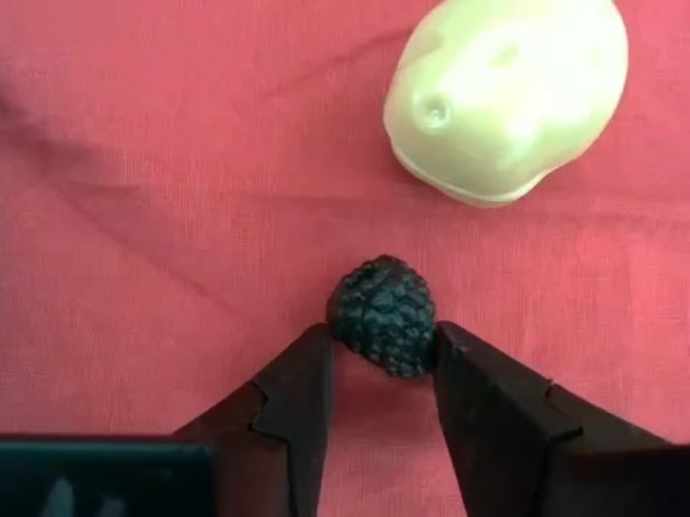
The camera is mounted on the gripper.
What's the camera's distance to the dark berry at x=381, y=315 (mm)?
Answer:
Depth: 101 mm.
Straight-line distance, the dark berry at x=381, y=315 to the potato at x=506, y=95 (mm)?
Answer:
It comes to 51 mm.
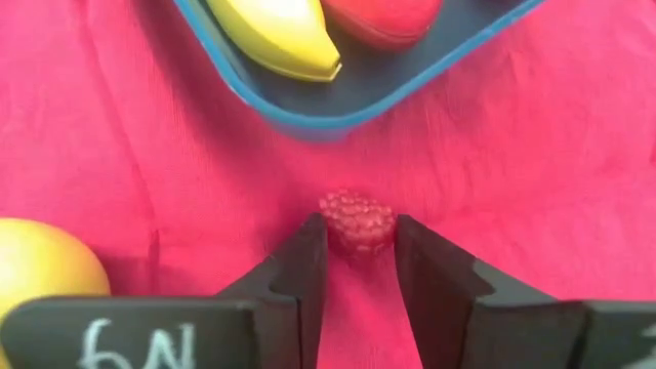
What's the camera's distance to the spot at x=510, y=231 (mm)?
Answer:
Depth: 122 mm.
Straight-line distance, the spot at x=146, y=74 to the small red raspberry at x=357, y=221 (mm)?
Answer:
It comes to 92 mm.
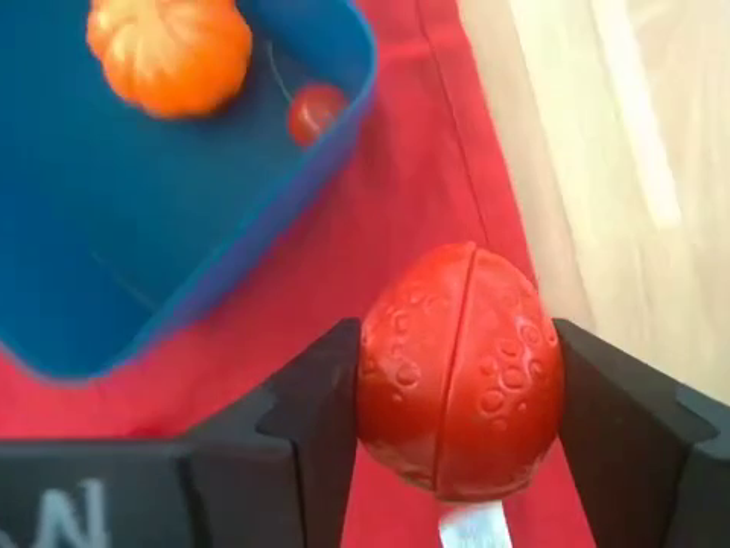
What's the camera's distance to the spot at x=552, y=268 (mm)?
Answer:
Depth: 194 mm.
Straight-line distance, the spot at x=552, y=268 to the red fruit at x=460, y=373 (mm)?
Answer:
It comes to 124 mm.
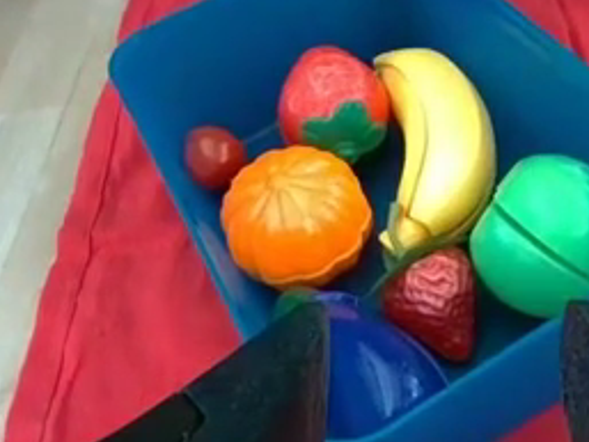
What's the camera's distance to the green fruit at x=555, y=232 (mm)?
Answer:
Depth: 204 mm.
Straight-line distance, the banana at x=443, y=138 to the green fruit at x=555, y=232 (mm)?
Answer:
It comes to 65 mm.
